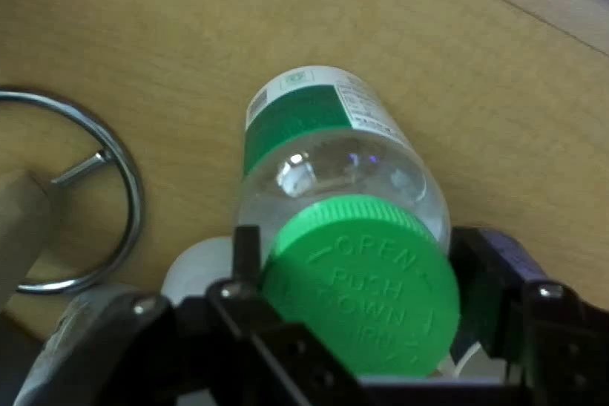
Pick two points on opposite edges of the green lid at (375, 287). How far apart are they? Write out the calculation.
Actual size ≈ 5.6 cm
Endpoints: (290, 220), (449, 345)
Size in the image = √((449 − 290)² + (345 − 220)²) = 202 px
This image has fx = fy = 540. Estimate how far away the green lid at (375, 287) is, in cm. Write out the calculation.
Depth = focal length × actual size / size in the image = 540 × 5.6 / 202 = 15.0 cm
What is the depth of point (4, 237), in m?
0.253
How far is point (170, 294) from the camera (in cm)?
29.2
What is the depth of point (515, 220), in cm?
33.4
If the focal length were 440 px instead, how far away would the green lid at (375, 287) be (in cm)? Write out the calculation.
Depth = focal length × actual size / size in the image = 440 × 5.6 / 202 = 12.2 cm
